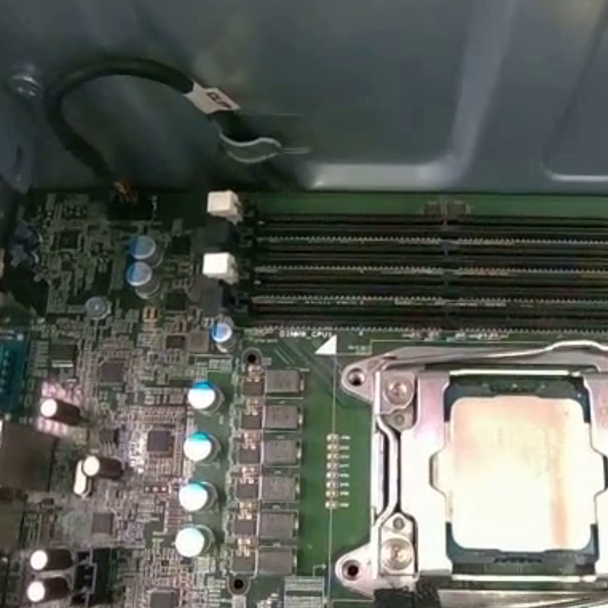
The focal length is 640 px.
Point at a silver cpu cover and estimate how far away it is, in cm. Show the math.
Position in the image: (498, 469)
Edge pixels: (508, 349), (518, 598)
Apparent size = √((518 - 508)² + (598 - 349)²) = 249 px
True size ≈ 7.1 cm
Distance = focal length × true size / apparent size = 640 × 7.1 / 249 = 18.2 cm
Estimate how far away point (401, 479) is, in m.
0.18
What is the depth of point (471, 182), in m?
0.20
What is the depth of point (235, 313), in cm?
18.7
